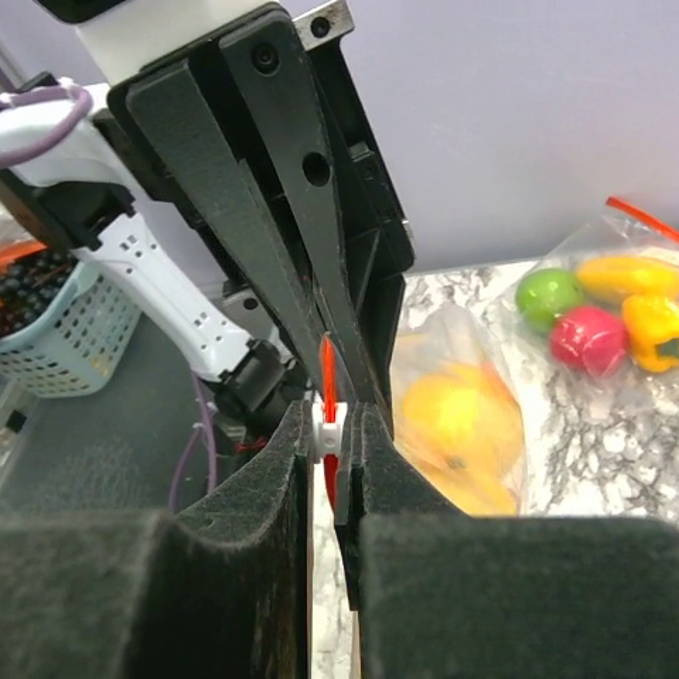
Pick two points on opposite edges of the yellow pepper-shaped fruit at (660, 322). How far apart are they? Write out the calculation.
Physical size ≈ 7.9 cm
Opposite edges: (654, 295), (671, 366)
Apparent size = sqrt((671 - 654)^2 + (366 - 295)^2) = 73 px
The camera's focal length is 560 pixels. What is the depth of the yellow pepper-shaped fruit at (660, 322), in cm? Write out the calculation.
Distance from the camera = focal length * physical size / apparent size = 560 * 7.9 / 73 = 60.6 cm
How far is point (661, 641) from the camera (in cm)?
3.0
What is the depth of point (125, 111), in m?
0.17
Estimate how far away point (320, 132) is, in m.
0.16
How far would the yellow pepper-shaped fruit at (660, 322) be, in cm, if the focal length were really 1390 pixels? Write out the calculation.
Distance from the camera = focal length * physical size / apparent size = 1390 * 7.9 / 73 = 150.4 cm
